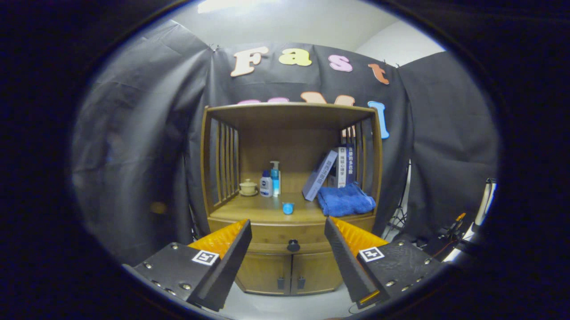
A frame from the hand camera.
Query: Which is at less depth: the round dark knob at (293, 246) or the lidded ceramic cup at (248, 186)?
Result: The round dark knob
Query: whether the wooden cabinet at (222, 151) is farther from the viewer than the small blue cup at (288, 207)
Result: Yes
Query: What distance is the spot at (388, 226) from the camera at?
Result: Approximately 99.9 centimeters
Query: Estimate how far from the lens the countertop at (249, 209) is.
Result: Approximately 48.0 centimeters
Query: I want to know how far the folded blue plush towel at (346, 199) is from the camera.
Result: Approximately 41.4 centimeters
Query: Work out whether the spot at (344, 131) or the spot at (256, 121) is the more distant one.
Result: The spot at (344, 131)
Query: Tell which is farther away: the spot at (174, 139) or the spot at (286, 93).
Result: The spot at (286, 93)
